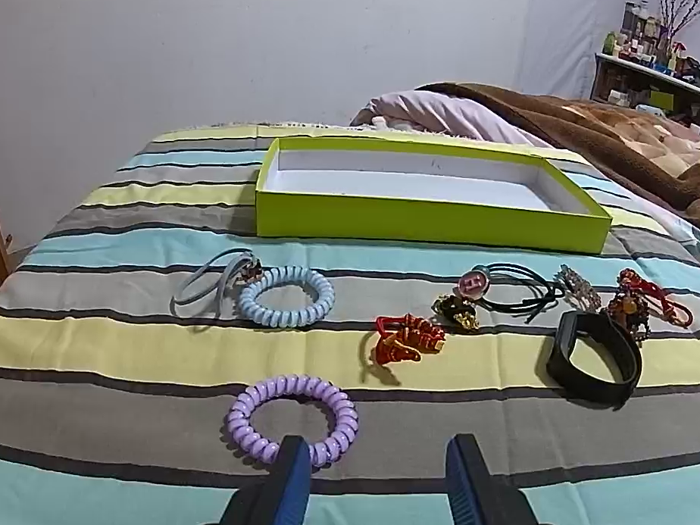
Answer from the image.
Operator: What depth direction, closer to the camera or farther from it, takes the striped cloth near x=79, y=474 to the black wristband?
Robot: farther
Operator: Is the red knot charm too wide relative to a 1 centimeter gripper opening? Reply YES or NO.
Robot: YES
Operator: To end up at the striped cloth near x=79, y=474, should the black wristband be nudged left or right?
Robot: left
Operator: Looking through the camera, how would the black wristband near x=595, y=357 have to move, left/right, up/down and forward/back, to end up at the red knot charm near x=409, y=339?
Robot: left 11.0 centimeters, up 1.2 centimeters and back 0.7 centimeters
Operator: Which horizontal direction does the empty lime-green box near x=427, y=220 take toward the striped cloth near x=79, y=474 in this image, right or left?
Robot: left
Operator: If the robot picked up the striped cloth near x=79, y=474 and set it down at the empty lime-green box near x=427, y=220, would the object move farther from the camera or closer to the camera?
Robot: farther
